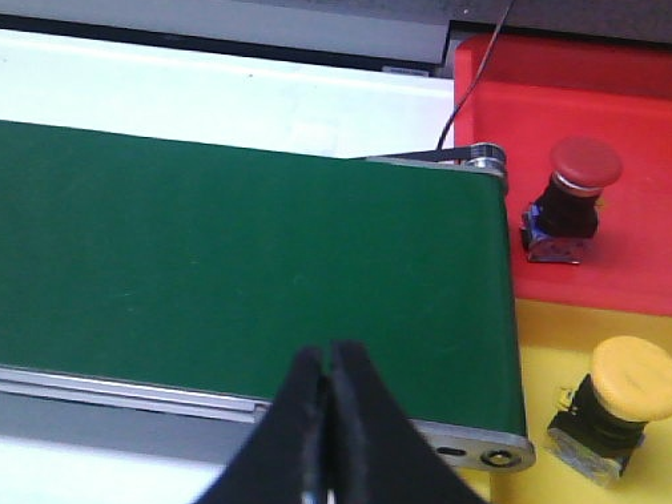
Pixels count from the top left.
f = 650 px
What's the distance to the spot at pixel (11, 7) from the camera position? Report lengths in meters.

0.53

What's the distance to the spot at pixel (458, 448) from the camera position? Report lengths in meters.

0.27

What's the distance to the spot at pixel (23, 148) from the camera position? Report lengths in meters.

0.35

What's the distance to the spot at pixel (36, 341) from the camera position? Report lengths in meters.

0.28

